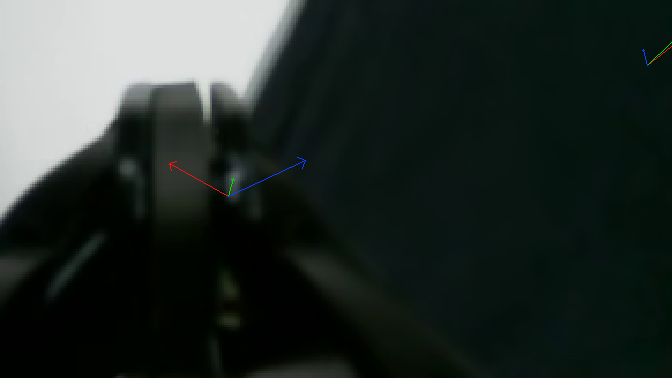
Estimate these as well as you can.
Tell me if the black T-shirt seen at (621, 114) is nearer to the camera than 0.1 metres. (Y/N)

N

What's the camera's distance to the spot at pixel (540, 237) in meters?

Approximately 0.252 metres

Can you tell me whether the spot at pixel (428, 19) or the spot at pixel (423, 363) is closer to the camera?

The spot at pixel (423, 363)

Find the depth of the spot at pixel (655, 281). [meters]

Approximately 0.258 metres

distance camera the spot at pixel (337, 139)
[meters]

Approximately 0.235 metres

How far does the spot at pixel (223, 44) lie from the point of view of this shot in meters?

Approximately 0.229 metres

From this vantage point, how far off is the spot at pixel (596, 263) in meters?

Approximately 0.255 metres

